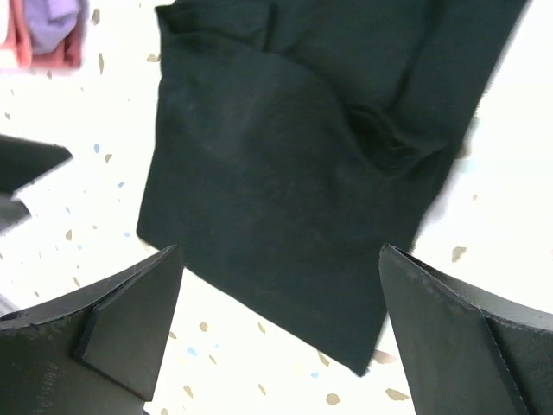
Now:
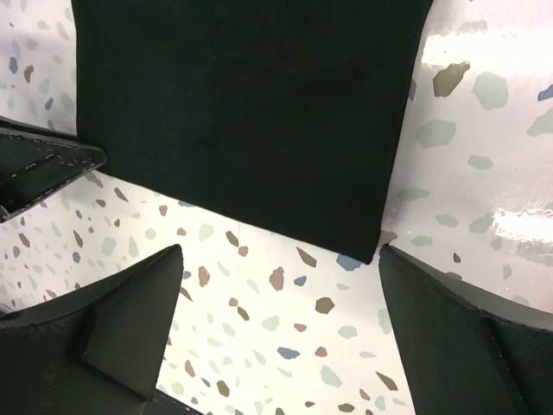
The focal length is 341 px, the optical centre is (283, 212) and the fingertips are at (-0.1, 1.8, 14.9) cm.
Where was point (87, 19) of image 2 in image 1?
[165, 140]
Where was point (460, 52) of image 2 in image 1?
[457, 237]
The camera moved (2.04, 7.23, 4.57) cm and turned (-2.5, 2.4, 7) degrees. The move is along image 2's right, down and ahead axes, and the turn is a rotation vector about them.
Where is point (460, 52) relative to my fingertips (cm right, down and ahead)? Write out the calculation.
Same point in image 1: (457, 237)
Lens distortion: small
With the camera's turn undone = (457, 237) rotated by (2.5, -2.4, -7) degrees = (440, 202)
Disparity in y = 202 − 52 = 150 px
Pixels from centre = 202 − 212 = -10 px
Depth = (focal length × move down − pixels from centre × move ahead) ÷ disparity = (341 × 7.23 − (-10) × 4.57) ÷ 150 = (2465.43 − (-45.7)) ÷ 150 = 2511.13 ÷ 150 = 16.7 cm
Right of the camera ≈ 8.8 cm
Down from the camera ≈ -8.0 cm
Offset = (right, down, depth) − fingertips = (8.8, -8.0, 16.7) − (-0.1, 1.8, 14.9) = (8.9, -9.8, 1.8) cm
Would closing now pinch that exact spot? no
